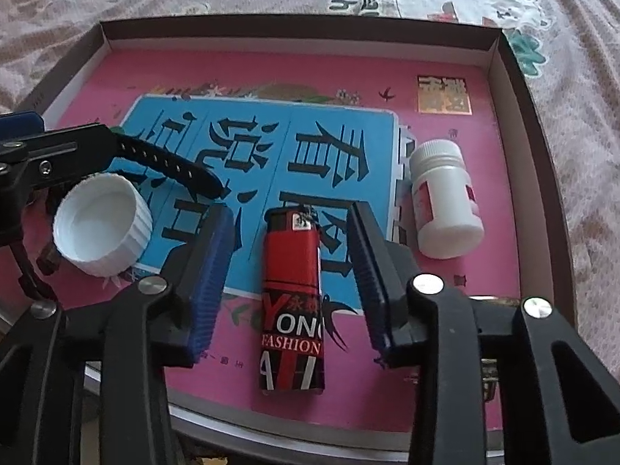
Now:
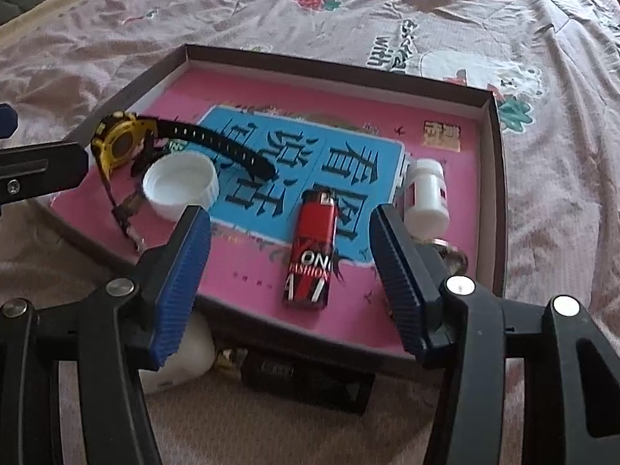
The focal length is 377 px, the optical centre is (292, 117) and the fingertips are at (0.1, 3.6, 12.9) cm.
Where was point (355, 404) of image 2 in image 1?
out of view
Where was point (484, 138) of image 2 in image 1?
[498, 90]
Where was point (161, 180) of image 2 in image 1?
[79, 217]
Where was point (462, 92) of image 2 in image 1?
[459, 32]
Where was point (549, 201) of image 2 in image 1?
[594, 168]
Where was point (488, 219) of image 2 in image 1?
[529, 211]
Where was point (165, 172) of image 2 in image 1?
[81, 206]
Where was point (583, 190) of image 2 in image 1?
out of view
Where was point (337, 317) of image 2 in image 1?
[342, 396]
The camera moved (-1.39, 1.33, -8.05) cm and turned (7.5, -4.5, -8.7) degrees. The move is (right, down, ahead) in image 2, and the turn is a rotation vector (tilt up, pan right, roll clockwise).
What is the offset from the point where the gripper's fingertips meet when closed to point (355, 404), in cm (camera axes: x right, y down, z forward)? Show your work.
In image 1: out of view, so can't triangulate
Depth ≈ 13.2 cm
Right of the camera ≈ 2.8 cm
Down from the camera ≈ 13.0 cm
Offset = (right, down, depth) - fingertips = (2.8, 13.0, 13.2) - (0.1, 3.6, 12.9) = (2.7, 9.4, 0.3) cm
Would closing now pinch that exact spot? no
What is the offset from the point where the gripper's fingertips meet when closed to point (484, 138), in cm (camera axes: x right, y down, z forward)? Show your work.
In image 1: (498, 90)
Lens distortion: large, but it mostly cancels out here
With the camera's turn undone = (498, 90) rotated by (-7.5, 4.5, 8.7) degrees = (537, 175)
Disparity in x = 537 - 484 = 53 px
Pixels from centre = 537 - 292 = 245 px
Depth = (focal length * move right - pixels from centre * move ahead) / disparity = (377 * (-1.39) - 245 * (-8.05)) / 53 = (-524.03 - (-1972.25)) / 53 = 1448.22 / 53 = 27.3 cm
Right of the camera ≈ 15.3 cm
Down from the camera ≈ 1.7 cm
Offset = (right, down, depth) - fingertips = (15.3, 1.7, 27.3) - (0.1, 3.6, 12.9) = (15.2, -1.9, 14.4) cm
Would closing now pinch that exact spot? no
